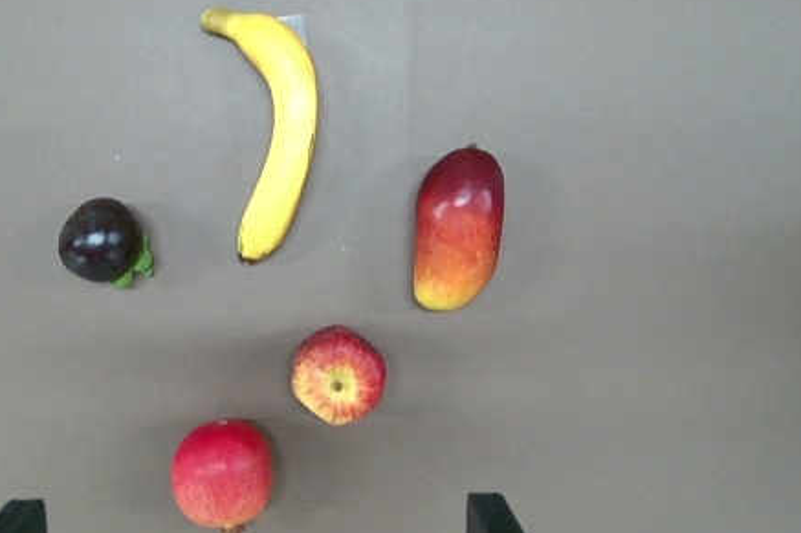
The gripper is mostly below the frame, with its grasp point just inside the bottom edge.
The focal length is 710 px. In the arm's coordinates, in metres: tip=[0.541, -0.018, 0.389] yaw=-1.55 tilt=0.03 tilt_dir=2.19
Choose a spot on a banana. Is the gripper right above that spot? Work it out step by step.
Banana: pixel (270, 44)
Spot straight below the gripper: (308, 269)
Offset right in the image ≈ -0.023 m
Offset up in the image ≈ 0.168 m
Image right, in the arm's axes = (cos(yaw), sin(yaw)) = (cos(-1.55), sin(-1.55)) = (0.021, -1.000)
Image up, in the arm's axes = (-sin(yaw), cos(yaw)) = (1.000, 0.021)
Move = offset right × image right + offset up × image up = -0.023 × (0.021, -1.000) + 0.168 × (1.000, 0.021) = (0.168, 0.027) m
Goal = tip + move = (0.541, -0.018) + (0.168, 0.027) = (0.709, 0.009) m
Length of the move = √(0.168² + 0.027²) = 0.170 m
Lined up (within 0.02 m)? 0.170 ≥ 0.02, so no
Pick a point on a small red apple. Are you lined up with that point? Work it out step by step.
Small red apple: pixel (340, 372)
Spot straight below the gripper: (308, 269)
Offset right in the image ≈ 0.023 m
Offset up in the image ≈ -0.066 m
Image right, in the arm's axes = (cos(yaw), sin(yaw)) = (cos(-1.55), sin(-1.55)) = (0.021, -1.000)
Image up, in the arm's axes = (-sin(yaw), cos(yaw)) = (1.000, 0.021)
Move = offset right × image right + offset up × image up = 0.023 × (0.021, -1.000) + (-0.066) × (1.000, 0.021) = (-0.066, -0.024) m
Goal = tip + move = (0.541, -0.018) + (-0.066, -0.024) = (0.475, -0.042) m
Length of the move = √((-0.066)² + (-0.024)²) = 0.070 m
Lined up (within 0.02 m)? 0.070 ≥ 0.02, so no
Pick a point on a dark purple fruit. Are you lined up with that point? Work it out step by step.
Dark purple fruit: pixel (103, 237)
Spot straight below the gripper: (308, 269)
Offset right in the image ≈ -0.144 m
Offset up in the image ≈ 0.033 m
Image right, in the arm's axes = (cos(yaw), sin(yaw)) = (cos(-1.55), sin(-1.55)) = (0.021, -1.000)
Image up, in the arm's axes = (-sin(yaw), cos(yaw)) = (1.000, 0.021)
Move = offset right × image right + offset up × image up = -0.144 × (0.021, -1.000) + 0.033 × (1.000, 0.021) = (0.030, 0.145) m
Goal = tip + move = (0.541, -0.018) + (0.030, 0.145) = (0.571, 0.127) m
Length of the move = √(0.030² + 0.145²) = 0.148 m
Lined up (within 0.02 m)? 0.148 ≥ 0.02, so no
